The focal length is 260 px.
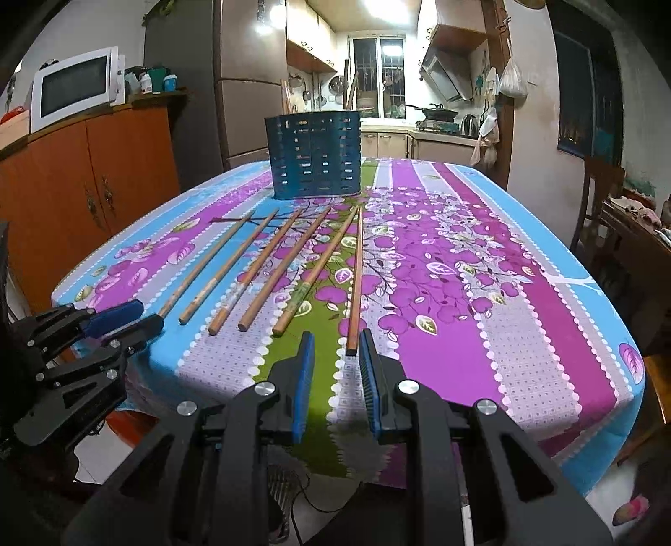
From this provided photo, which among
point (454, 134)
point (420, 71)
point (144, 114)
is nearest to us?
point (144, 114)

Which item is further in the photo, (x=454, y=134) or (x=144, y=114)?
(x=454, y=134)

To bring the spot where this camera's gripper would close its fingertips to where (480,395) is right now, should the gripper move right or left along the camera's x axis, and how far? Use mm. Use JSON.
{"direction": "right", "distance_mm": 79}

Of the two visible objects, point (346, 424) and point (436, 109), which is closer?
point (346, 424)

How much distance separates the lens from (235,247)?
0.275m

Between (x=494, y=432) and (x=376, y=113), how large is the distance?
155.34 inches

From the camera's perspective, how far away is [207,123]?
845 mm

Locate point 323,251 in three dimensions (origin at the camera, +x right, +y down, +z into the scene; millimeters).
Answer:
(-14, -26, 256)

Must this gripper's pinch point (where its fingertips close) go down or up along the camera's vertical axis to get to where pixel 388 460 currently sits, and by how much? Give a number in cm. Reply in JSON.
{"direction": "down", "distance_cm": 6.2}

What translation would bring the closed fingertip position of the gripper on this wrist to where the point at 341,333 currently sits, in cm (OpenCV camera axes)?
(0.2, 0.0, 3.6)

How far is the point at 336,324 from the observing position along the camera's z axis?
0.173 meters

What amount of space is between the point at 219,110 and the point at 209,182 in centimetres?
46.1

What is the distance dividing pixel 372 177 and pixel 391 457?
50.7 cm

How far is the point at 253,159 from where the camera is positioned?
3.463 ft

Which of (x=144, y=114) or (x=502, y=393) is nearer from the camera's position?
(x=502, y=393)

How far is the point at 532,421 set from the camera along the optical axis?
0.094m

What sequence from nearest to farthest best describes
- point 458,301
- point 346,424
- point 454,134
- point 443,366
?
point 346,424
point 443,366
point 458,301
point 454,134

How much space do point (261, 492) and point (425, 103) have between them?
3.805 metres

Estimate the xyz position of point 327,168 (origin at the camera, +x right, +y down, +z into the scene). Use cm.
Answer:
(-1.4, -16.9, 37.5)

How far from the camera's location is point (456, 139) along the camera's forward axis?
1.432m

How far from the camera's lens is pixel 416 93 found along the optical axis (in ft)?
8.982

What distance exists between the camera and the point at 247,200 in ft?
1.389

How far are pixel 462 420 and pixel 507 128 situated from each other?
66.29 inches

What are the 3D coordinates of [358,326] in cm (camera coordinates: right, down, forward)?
(1.5, 3.2, 17.0)

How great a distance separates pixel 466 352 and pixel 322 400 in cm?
9.3

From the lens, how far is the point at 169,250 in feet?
0.936

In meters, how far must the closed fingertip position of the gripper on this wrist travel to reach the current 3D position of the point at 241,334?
0.077
